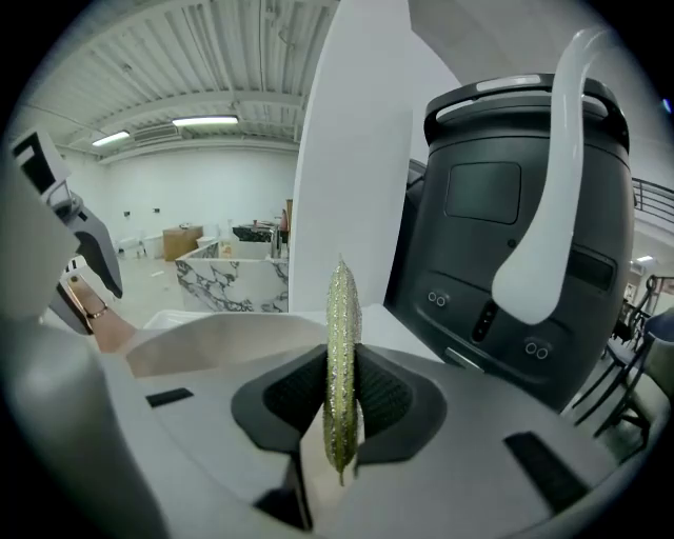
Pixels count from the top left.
Pixel (370, 184) or pixel (223, 219): which one is farther away from the camera? pixel (223, 219)
What's the distance from my viewpoint to pixel (472, 350) in centimetres? Just the number. 25.2
Please determine how far apart pixel (314, 310) and pixel (344, 406) are. In centimetres, please. Just the number. 28.0
